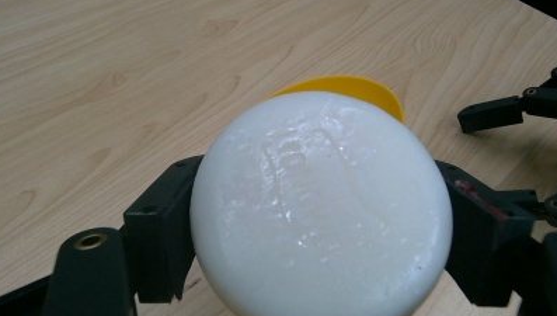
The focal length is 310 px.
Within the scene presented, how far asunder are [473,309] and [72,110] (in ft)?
1.003

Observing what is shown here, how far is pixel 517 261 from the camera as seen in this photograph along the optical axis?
6.7 cm

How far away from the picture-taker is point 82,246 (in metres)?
0.064

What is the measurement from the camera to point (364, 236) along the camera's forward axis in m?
0.067

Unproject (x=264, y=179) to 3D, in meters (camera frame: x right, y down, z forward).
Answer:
(-0.003, 0.005, 0.072)

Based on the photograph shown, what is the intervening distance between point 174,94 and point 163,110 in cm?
1.8

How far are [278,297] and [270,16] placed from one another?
302mm

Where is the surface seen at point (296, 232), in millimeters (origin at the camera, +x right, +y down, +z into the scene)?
(4, 16, 67)

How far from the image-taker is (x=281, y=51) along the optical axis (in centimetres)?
28.4

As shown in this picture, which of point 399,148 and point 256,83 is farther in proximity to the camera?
point 256,83

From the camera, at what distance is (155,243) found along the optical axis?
6.7 cm

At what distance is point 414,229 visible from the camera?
0.221ft

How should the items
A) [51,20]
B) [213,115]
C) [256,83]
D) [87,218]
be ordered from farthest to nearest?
[51,20] → [256,83] → [213,115] → [87,218]

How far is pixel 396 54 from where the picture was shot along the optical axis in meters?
0.293

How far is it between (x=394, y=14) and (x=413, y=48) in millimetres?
54

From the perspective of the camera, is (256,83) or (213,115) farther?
(256,83)

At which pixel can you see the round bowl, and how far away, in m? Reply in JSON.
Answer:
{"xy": [321, 212], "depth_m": 0.069}

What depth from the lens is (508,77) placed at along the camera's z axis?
0.287 meters
